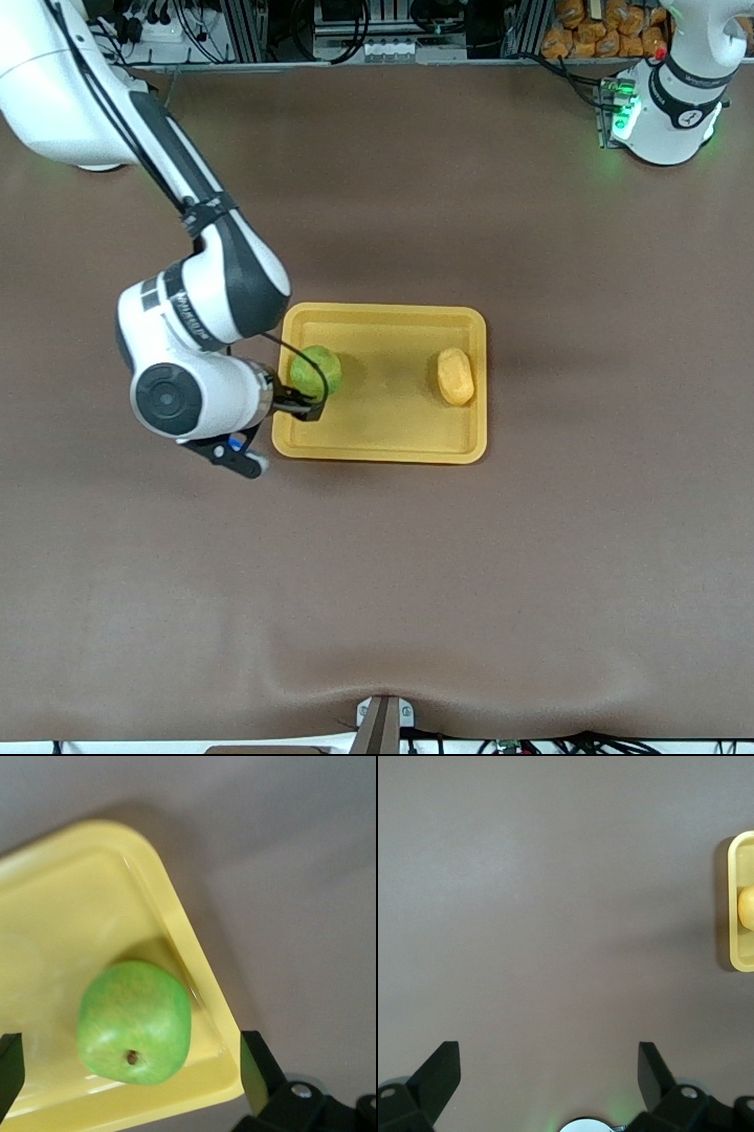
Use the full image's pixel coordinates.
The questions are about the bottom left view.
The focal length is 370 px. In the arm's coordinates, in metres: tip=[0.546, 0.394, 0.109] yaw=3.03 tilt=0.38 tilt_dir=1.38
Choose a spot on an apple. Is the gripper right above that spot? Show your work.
Apple: pixel (135, 1023)
Where the gripper would land: (143, 920)
Offset right in the picture ≈ -0.003 m
Offset up in the picture ≈ -0.038 m
Picture right, in the arm's axes = (cos(yaw), sin(yaw)) = (cos(3.03), sin(3.03)) = (-0.994, 0.111)
Picture up, in the arm's axes = (-sin(yaw), cos(yaw)) = (-0.111, -0.994)
Move = offset right · picture right + offset up · picture up = -0.003 · (-0.994, 0.111) + (-0.038) · (-0.111, -0.994) = (0.007, 0.037) m
New position = tip + move = (0.546, 0.394) + (0.007, 0.037) = (0.553, 0.431) m
Length of the move = √(0.007² + 0.037²) = 0.038 m
Lined up (within 0.02 m)? 0.038 ≥ 0.02, so no
